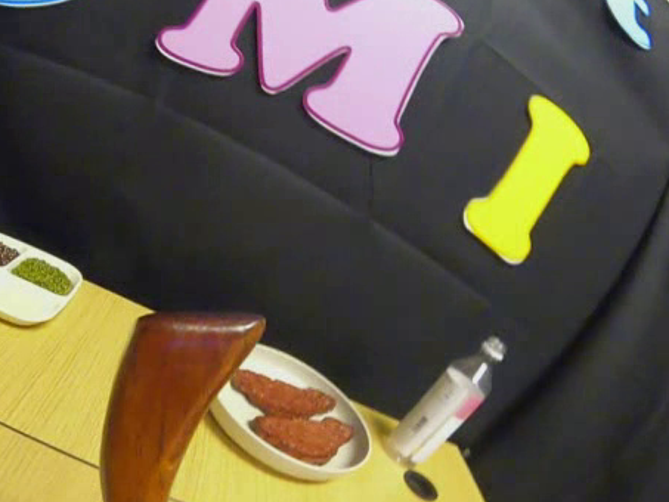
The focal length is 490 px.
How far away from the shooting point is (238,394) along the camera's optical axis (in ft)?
1.471

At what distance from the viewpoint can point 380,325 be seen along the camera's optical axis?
29.44 inches

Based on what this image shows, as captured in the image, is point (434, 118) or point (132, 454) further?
point (434, 118)

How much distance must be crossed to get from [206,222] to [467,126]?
0.431 metres

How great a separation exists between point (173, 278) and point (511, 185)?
567 millimetres

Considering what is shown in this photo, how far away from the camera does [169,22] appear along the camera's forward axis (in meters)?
0.535

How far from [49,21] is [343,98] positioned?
40.7cm

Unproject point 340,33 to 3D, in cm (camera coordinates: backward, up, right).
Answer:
(-59.9, 33.7, 4.0)

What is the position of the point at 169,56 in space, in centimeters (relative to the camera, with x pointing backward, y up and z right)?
(-55.0, 29.5, -18.7)

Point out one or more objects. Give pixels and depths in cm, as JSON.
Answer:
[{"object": "brown wooden spoon", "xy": [167, 387], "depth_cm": 9.1}, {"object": "small bottle", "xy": [445, 400], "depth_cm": 51.3}]

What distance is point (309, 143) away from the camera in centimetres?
63.4

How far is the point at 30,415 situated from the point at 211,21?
1.859ft

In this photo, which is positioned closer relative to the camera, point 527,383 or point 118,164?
point 118,164

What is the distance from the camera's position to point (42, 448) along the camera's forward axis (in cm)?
24.0

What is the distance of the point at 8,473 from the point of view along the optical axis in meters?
0.203

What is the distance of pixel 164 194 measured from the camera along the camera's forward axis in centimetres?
60.1

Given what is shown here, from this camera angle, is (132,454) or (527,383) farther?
(527,383)

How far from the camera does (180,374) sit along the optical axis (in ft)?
0.301
